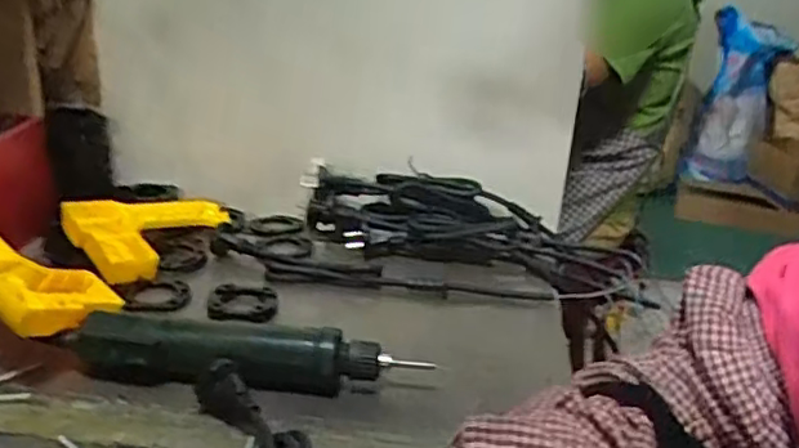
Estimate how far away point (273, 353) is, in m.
0.507
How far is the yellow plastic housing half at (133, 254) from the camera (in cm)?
71.8
